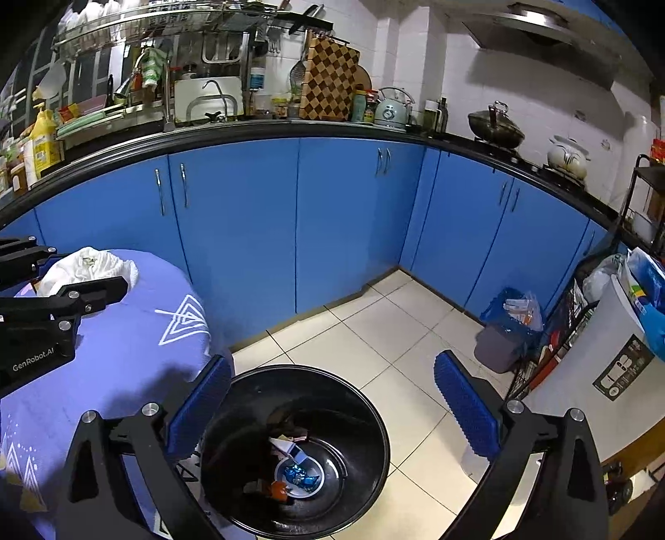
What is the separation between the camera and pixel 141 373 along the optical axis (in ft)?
0.641

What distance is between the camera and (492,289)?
103.9cm

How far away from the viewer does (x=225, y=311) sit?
2.626ft

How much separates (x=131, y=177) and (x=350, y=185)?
2.301 ft

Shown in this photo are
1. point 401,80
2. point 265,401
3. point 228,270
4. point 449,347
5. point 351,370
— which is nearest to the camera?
point 265,401

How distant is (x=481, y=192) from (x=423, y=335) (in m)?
0.696

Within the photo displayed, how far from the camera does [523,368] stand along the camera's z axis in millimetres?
820

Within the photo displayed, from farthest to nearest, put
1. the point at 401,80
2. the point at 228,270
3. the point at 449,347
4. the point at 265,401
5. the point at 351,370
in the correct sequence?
the point at 401,80, the point at 449,347, the point at 351,370, the point at 228,270, the point at 265,401

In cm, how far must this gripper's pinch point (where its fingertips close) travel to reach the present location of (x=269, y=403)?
27.6

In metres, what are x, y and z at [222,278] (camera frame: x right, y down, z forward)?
(-0.335, -0.012, 0.727)

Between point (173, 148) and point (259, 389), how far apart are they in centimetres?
53.7

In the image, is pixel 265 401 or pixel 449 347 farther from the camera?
pixel 449 347

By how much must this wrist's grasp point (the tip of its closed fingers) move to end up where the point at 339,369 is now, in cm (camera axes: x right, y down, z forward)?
(2.6, 28.9, 78.9)

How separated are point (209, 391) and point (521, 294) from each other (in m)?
1.205

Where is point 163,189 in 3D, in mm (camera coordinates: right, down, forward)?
(-396, -218, 473)

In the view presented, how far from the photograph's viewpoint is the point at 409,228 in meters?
1.319

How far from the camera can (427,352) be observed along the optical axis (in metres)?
1.011

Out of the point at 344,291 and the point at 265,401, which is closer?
the point at 265,401

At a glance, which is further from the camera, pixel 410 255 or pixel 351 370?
pixel 410 255

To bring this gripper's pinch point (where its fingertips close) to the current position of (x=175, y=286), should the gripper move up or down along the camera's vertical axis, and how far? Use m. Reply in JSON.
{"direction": "up", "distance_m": 0.030}

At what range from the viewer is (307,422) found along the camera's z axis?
0.390 metres

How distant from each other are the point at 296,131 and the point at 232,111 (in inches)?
18.23

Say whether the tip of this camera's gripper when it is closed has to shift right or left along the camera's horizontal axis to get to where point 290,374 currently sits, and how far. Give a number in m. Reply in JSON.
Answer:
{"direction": "left", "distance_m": 0.054}

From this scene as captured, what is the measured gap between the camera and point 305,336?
3.403 ft

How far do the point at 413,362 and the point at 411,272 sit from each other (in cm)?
60.4

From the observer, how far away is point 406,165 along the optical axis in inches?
40.32

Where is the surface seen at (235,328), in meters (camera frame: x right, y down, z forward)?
(-0.349, 0.169, 0.870)
